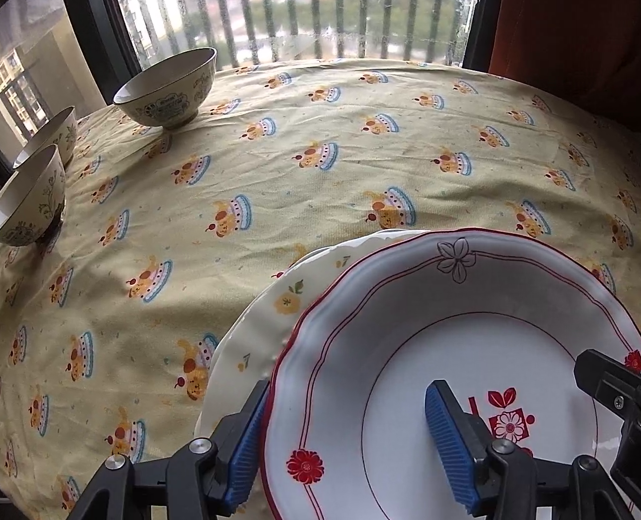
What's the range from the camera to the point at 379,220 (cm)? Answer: 21.1cm
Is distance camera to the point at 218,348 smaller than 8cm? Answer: no
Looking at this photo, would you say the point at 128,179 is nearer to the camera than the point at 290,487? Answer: no
